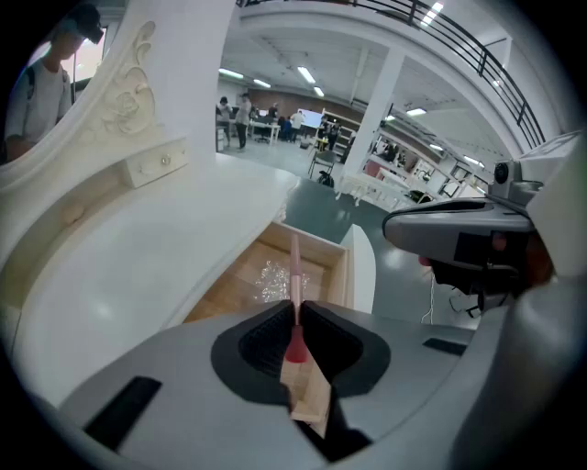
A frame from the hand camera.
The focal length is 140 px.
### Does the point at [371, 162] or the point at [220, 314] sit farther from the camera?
The point at [371, 162] is further.

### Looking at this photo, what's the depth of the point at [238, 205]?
About 24 centimetres.

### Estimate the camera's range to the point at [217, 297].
Somewhere near 24 centimetres.

